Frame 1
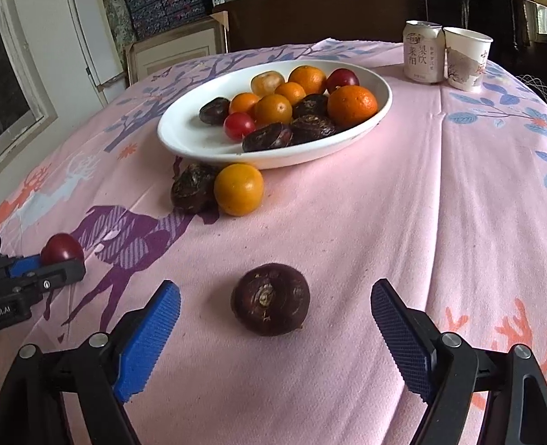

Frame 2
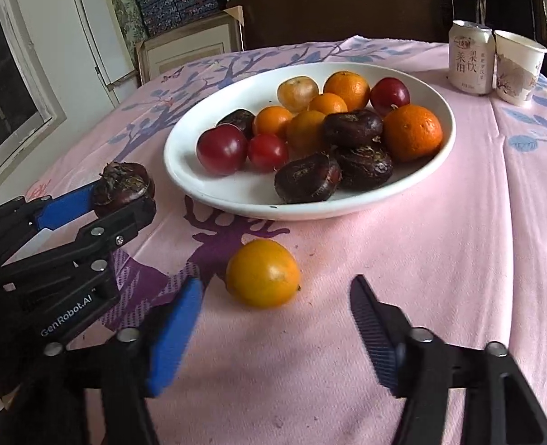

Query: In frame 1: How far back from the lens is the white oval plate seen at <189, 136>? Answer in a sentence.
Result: The depth is 0.288 m.
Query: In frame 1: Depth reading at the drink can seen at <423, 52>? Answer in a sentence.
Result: It's roughly 0.289 m from the lens.
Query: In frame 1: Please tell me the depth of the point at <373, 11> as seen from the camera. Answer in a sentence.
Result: I'd estimate 0.808 m.
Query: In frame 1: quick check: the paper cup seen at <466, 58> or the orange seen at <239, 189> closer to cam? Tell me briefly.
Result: The orange, I think.
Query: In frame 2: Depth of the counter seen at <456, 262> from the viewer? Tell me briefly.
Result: 0.136 m from the camera.
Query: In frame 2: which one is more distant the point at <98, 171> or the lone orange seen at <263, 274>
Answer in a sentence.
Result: The point at <98, 171> is further.
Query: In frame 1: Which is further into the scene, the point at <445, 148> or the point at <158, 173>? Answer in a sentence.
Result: The point at <158, 173> is further.
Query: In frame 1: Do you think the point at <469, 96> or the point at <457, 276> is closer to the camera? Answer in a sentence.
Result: That would be the point at <457, 276>.
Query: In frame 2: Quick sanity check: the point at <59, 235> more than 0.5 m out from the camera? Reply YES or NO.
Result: NO.
